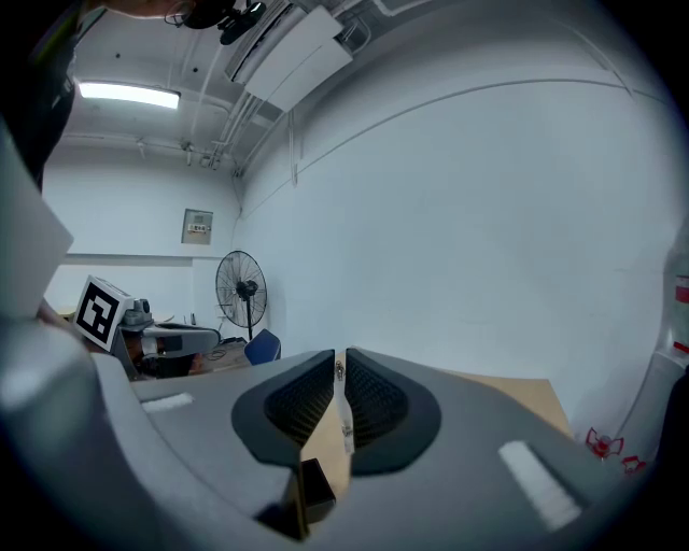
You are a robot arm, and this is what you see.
### Checking: how far is the spot at pixel <281, 262> from my camera right now? In meters, please.
Roughly 1.48 meters

### What depth does the camera see the spot at pixel <402, 195> at? In meters, please.
Roughly 0.74 meters

### What distance is the spot at pixel <269, 276> from the camera at? In meters, please.
Roughly 1.64 meters

### Which is closer to the camera if you compare the spot at pixel <333, 279> and the spot at pixel <480, 193>?
The spot at pixel <480, 193>

### How far away from the viewer does the spot at pixel <240, 322> sit? In meters, please.
Roughly 1.59 meters

### How far away from the viewer does the spot at pixel <295, 259> sit? In meters, please.
Roughly 1.32 meters

